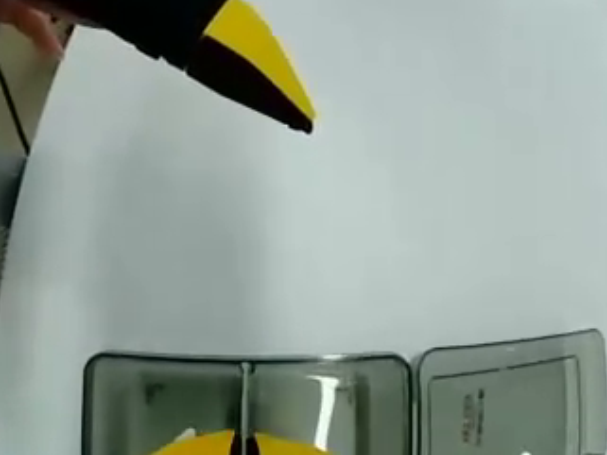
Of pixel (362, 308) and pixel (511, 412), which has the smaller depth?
Pixel (511, 412), I think.
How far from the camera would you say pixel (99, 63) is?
Pixel (99, 63) sits about 23.4 cm away.
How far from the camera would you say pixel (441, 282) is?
19.3 cm, roughly.
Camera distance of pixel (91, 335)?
The camera is 16.5 cm from pixel (91, 335).
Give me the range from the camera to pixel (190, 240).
Somewhere near 18.9 cm.
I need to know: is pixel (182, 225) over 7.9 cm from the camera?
Yes
